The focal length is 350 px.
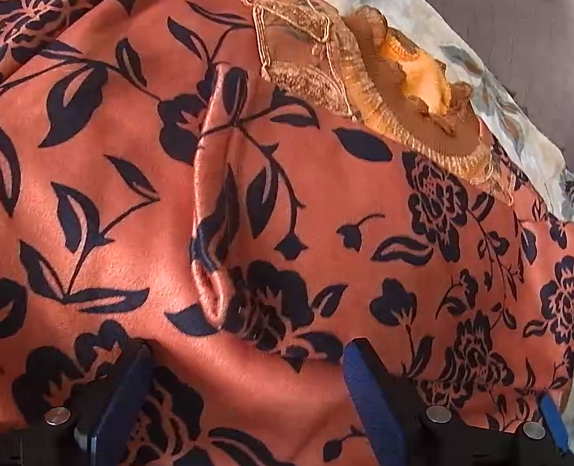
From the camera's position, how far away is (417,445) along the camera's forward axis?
0.068 meters

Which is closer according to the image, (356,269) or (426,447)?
(426,447)

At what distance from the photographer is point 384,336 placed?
0.160 meters

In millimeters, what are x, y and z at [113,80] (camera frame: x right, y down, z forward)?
(-68, -62, 124)

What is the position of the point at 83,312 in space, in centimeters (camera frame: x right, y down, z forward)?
(-6.6, 2.6, 10.3)

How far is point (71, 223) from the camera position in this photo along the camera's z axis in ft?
0.346

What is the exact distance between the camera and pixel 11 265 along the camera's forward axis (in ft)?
0.300

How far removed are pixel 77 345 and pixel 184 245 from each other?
0.051 m

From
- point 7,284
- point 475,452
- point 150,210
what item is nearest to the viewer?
point 475,452

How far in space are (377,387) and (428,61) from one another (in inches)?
9.81

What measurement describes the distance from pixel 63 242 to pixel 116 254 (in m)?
0.019

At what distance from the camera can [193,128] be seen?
13.9 cm

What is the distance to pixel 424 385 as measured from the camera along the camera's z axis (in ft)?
0.556

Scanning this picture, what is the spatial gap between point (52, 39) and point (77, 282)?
103mm

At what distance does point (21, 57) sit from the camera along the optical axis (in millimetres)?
103

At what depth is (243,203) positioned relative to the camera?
0.462ft

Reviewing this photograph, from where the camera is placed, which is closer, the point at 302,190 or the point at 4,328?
the point at 4,328

